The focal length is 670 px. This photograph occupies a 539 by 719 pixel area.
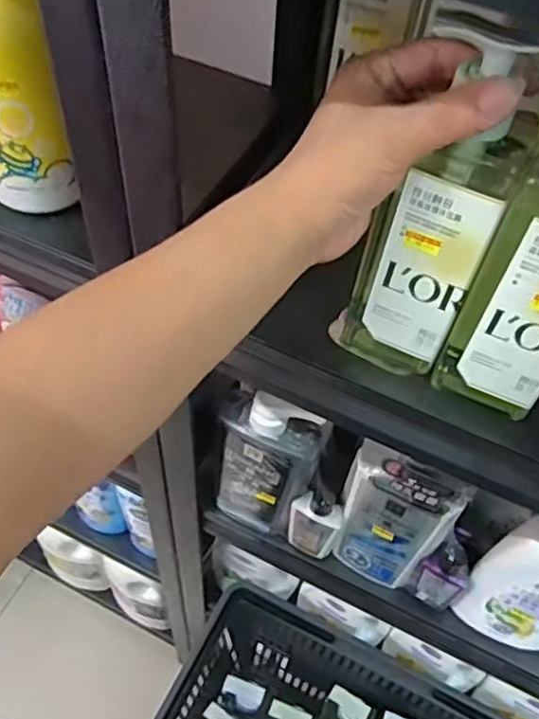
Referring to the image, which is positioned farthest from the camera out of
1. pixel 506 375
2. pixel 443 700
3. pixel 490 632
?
pixel 443 700

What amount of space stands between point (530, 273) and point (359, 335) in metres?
0.144

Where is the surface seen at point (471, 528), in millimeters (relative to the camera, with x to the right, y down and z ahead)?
(216, 182, 712)

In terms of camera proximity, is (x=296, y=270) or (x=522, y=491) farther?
(x=522, y=491)

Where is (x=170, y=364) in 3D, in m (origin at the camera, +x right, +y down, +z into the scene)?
(-0.051, 0.003, 0.352)

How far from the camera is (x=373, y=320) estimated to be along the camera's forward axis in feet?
1.517

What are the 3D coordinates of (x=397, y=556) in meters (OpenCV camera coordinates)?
(0.132, 0.205, 0.686)

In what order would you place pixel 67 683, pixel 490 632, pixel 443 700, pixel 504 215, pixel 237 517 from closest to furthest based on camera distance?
pixel 504 215 < pixel 490 632 < pixel 237 517 < pixel 443 700 < pixel 67 683

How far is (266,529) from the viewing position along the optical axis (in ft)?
2.470

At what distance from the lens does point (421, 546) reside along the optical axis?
24.95 inches

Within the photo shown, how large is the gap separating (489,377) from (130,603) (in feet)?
3.742

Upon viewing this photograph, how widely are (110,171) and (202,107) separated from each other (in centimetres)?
25.1

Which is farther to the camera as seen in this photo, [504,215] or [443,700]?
[443,700]

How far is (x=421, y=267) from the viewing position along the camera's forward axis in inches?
16.32

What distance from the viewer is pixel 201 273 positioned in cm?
35.8

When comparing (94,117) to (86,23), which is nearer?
(86,23)

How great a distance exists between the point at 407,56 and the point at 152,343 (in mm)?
207

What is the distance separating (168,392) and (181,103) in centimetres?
36.5

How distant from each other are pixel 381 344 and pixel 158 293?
0.193 meters

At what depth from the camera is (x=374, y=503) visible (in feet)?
2.075

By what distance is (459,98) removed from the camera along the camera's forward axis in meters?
0.324

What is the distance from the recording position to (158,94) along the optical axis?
1.174ft

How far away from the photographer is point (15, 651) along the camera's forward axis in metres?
1.564
